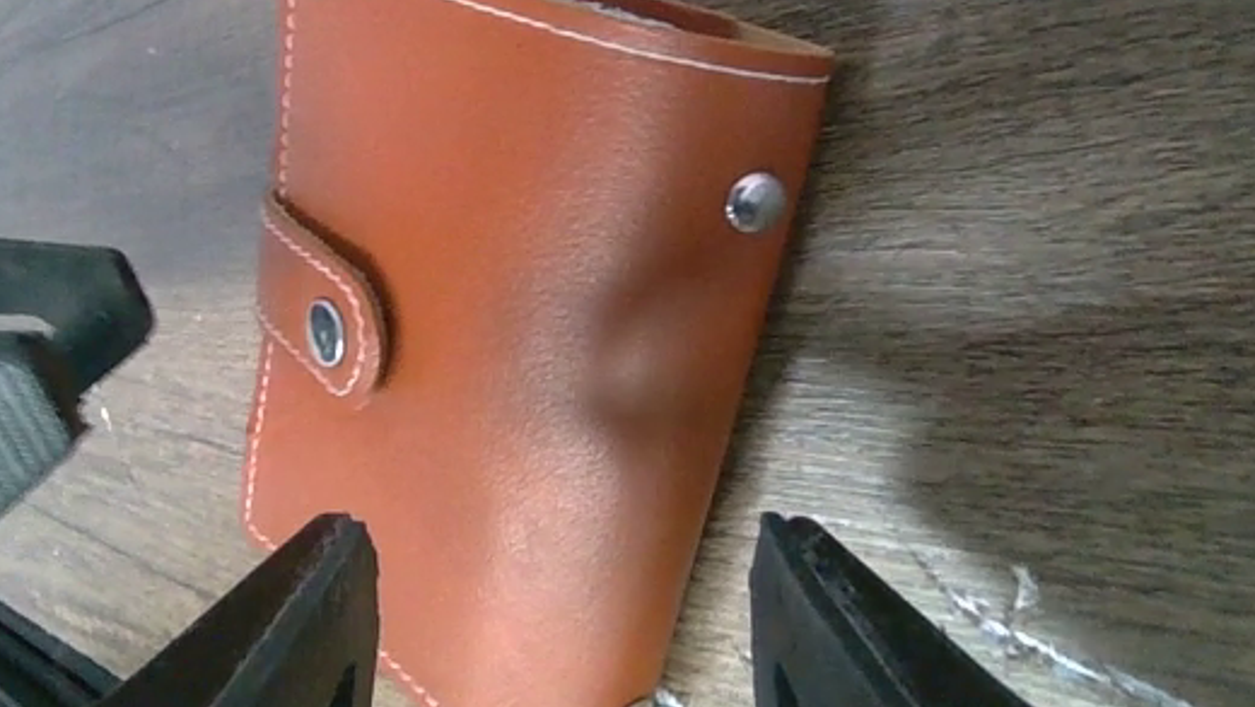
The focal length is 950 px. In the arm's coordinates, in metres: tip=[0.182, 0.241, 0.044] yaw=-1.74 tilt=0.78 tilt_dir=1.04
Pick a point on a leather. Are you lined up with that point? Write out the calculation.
Leather: at (515, 138)
Going straight down, the gripper lands at: (664, 517)
Error right in the picture ≈ -0.015 m
Error up in the picture ≈ 0.043 m
Picture right, in the arm's axes = (cos(yaw), sin(yaw)) = (cos(-1.74), sin(-1.74)) = (-0.168, -0.986)
Picture up, in the arm's axes = (-sin(yaw), cos(yaw)) = (0.986, -0.168)
Move = error right * picture right + error up * picture up = -0.015 * (-0.168, -0.986) + 0.043 * (0.986, -0.168) = (0.045, 0.008) m
Goal = tip + move = (0.182, 0.241) + (0.045, 0.008) = (0.227, 0.249) m
Length of the move = sqrt(0.045^2 + 0.008^2) = 0.046 m
Lined up (within 0.02 m)? 0.046 >= 0.02, so no
